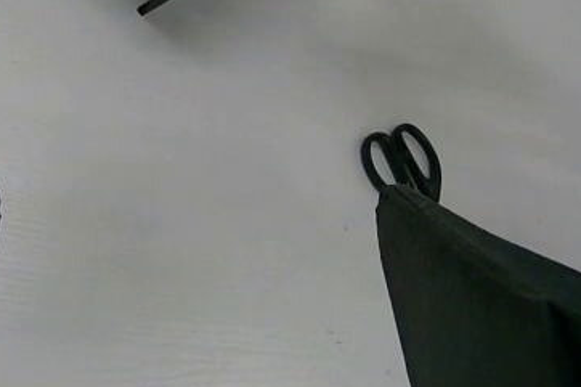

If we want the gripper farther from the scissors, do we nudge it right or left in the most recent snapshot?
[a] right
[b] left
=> b
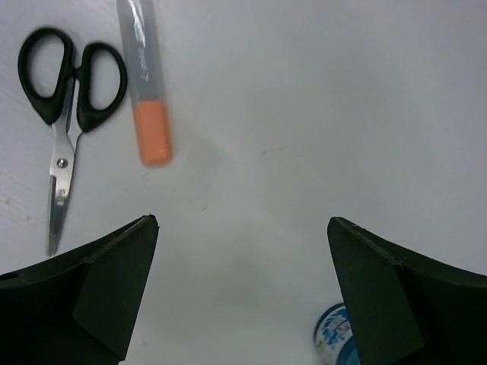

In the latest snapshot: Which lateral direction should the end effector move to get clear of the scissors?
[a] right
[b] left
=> a
